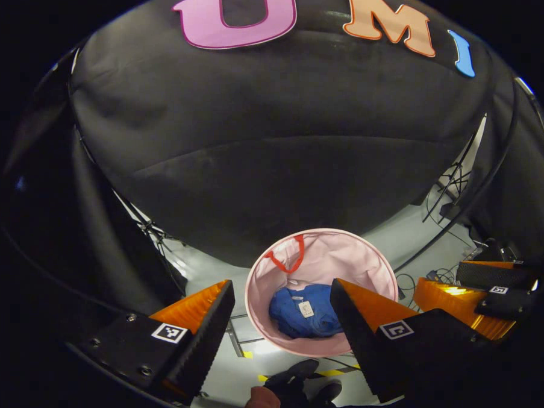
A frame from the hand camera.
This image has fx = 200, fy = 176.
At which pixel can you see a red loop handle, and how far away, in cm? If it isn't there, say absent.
(287, 260), 51.2 cm
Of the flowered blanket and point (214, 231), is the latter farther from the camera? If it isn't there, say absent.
absent
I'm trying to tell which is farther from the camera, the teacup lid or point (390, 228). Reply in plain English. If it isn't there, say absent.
absent
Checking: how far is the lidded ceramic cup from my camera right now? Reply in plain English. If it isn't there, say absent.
absent
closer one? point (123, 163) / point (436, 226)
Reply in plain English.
Point (123, 163).
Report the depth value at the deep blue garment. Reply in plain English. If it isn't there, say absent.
59.0 cm.
